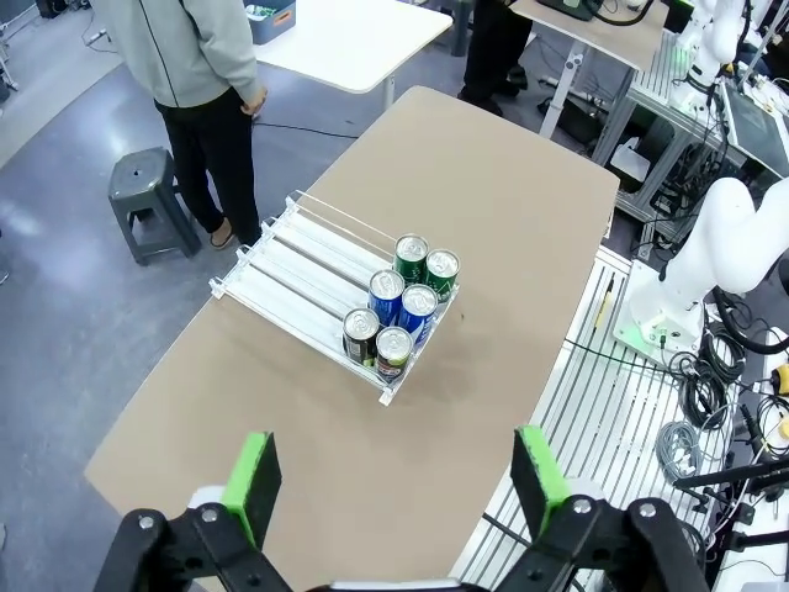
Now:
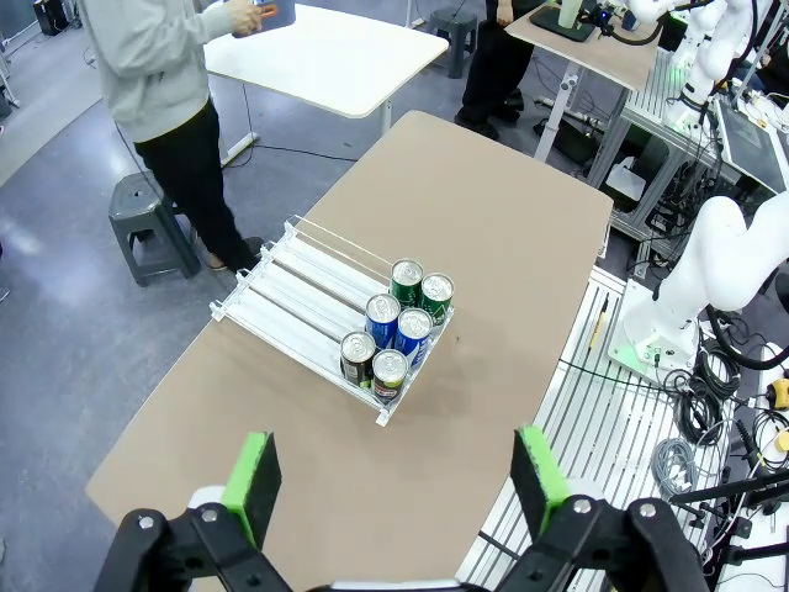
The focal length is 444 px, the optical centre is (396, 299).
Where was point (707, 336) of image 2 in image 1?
[712, 318]
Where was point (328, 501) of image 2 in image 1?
[330, 482]
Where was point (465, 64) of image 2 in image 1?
[467, 42]
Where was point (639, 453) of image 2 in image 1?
[644, 435]
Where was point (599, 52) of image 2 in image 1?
[605, 32]
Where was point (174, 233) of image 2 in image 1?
[174, 212]
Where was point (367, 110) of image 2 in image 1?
[370, 85]
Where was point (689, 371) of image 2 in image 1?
[694, 354]
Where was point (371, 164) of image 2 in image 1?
[374, 140]
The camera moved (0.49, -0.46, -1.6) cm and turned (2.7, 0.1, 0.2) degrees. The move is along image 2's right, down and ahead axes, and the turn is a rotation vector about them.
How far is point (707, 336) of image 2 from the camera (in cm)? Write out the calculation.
Match in image 1: (712, 318)
Lens distortion: too large to triangulate
Depth ~ 99.2 cm
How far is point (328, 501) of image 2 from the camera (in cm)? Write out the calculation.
Match in image 1: (330, 482)
Lens distortion: too large to triangulate
Depth ~ 64.1 cm
